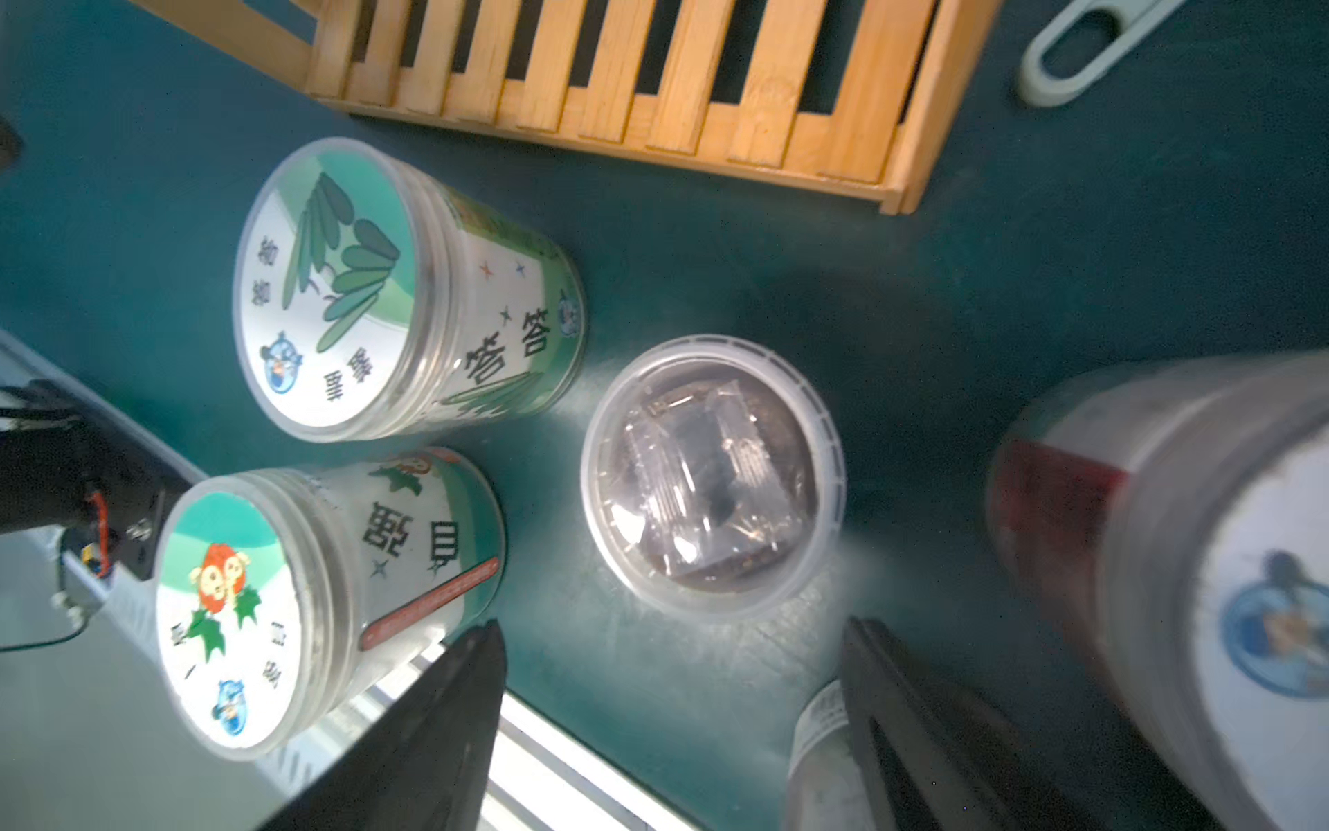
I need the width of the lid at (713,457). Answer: 6.9 centimeters
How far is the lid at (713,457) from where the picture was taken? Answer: 12.3 centimeters
